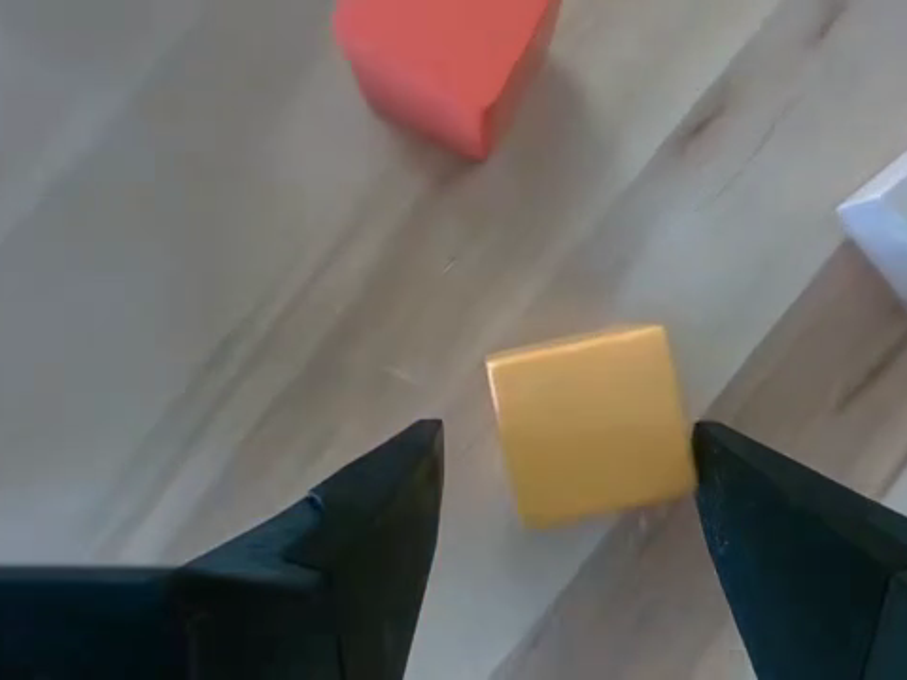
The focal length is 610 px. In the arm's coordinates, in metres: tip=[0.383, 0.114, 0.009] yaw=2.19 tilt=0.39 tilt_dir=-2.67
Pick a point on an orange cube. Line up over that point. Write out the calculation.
Orange cube: at (444, 55)
Going straight down, the gripper lands at: (578, 452)
Error right in the picture ≈ -0.023 m
Error up in the picture ≈ 0.066 m
Picture right, in the arm's axes = (cos(yaw), sin(yaw)) = (cos(2.19), sin(2.19)) = (-0.580, 0.814)
Picture up, in the arm's axes = (-sin(yaw), cos(yaw)) = (-0.814, -0.580)
Move = error right · picture right + error up · picture up = -0.023 · (-0.580, 0.814) + 0.066 · (-0.814, -0.580) = (-0.040, -0.057) m
Goal = tip + move = (0.383, 0.114) + (-0.040, -0.057) = (0.343, 0.057) m
Distance to move = √((-0.040)² + (-0.057)²) = 0.070 m
Lined up to begin with (within 0.02 m)? 0.070 ≥ 0.02, so no
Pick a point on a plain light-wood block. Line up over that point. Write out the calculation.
Plain light-wood block: at (586, 399)
Going straight down, the gripper lands at: (578, 452)
Error right in the picture ≈ 0.000 m
Error up in the picture ≈ 0.010 m
Picture right, in the arm's axes = (cos(yaw), sin(yaw)) = (cos(2.19), sin(2.19)) = (-0.580, 0.814)
Picture up, in the arm's axes = (-sin(yaw), cos(yaw)) = (-0.814, -0.580)
Move = error right · picture right + error up · picture up = 0.000 · (-0.580, 0.814) + 0.010 · (-0.814, -0.580) = (-0.008, -0.006) m
Goal = tip + move = (0.383, 0.114) + (-0.008, -0.006) = (0.375, 0.108) m
Distance to move = √((-0.008)² + (-0.006)²) = 0.010 m
Lined up to begin with (within 0.02 m)? 0.010 < 0.02, so yes
